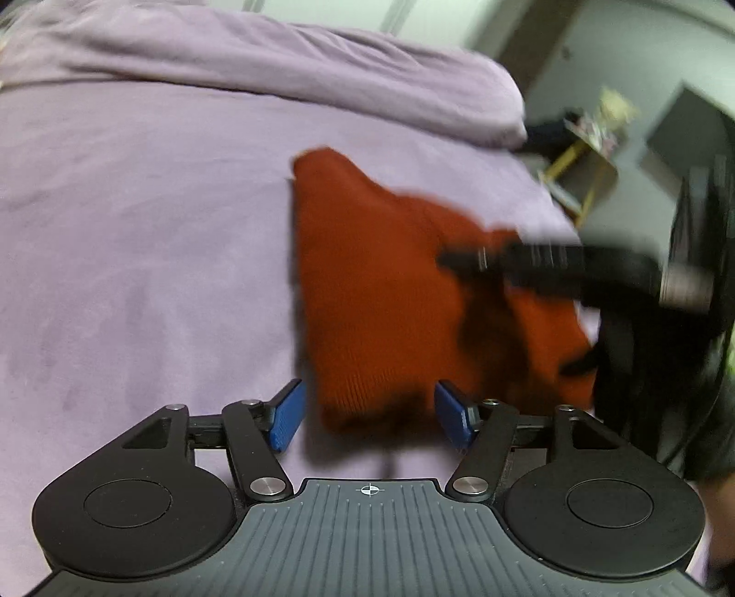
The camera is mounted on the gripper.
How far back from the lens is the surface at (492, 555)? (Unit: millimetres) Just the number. 42
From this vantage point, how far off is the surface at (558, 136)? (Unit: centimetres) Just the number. 182.2
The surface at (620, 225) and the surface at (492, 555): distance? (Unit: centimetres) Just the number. 226.4
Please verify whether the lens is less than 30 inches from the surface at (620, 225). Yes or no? No
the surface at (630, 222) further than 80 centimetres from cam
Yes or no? Yes
